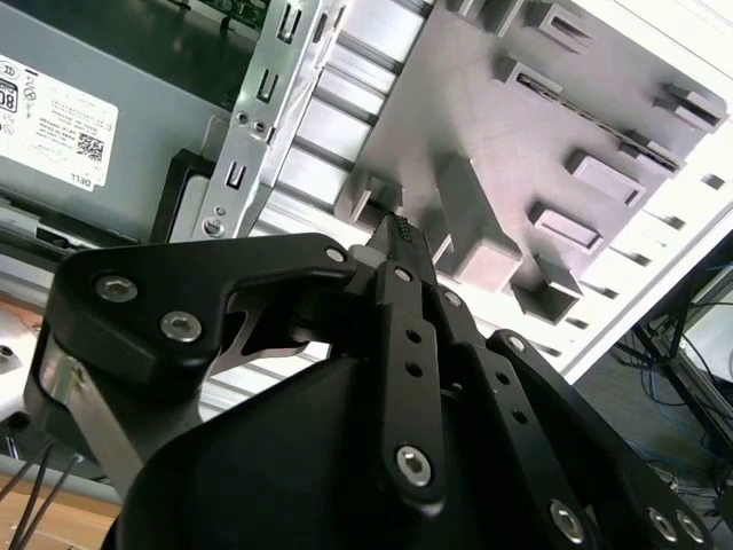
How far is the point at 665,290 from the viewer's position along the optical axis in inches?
15.92

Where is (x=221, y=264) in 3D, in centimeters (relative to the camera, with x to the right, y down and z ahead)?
(-3.0, -0.2, 9.5)

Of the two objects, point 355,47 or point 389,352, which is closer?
point 389,352

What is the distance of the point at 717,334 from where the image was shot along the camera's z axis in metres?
1.277

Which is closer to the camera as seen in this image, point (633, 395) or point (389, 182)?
point (389, 182)

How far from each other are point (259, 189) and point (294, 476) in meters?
0.298

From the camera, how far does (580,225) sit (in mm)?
357

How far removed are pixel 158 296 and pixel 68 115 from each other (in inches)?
5.86

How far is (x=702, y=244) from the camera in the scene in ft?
1.241

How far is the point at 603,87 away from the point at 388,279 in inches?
11.01

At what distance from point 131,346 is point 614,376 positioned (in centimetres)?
171.0

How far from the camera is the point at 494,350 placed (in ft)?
0.396

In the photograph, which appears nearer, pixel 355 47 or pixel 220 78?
pixel 220 78

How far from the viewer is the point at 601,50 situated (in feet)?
0.976

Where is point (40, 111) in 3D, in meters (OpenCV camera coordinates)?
(-0.132, -0.065, 0.182)

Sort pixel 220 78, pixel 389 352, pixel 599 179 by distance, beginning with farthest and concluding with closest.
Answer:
pixel 599 179, pixel 220 78, pixel 389 352

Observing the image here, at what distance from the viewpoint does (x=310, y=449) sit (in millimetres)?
69

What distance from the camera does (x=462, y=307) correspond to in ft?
0.423

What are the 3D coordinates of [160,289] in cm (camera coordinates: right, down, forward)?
(-3.7, 0.3, 8.1)

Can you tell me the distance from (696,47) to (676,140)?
6.1cm

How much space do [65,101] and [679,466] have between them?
2.262 metres

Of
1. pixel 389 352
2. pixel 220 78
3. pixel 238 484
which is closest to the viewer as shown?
pixel 238 484

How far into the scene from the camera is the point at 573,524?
6.6cm
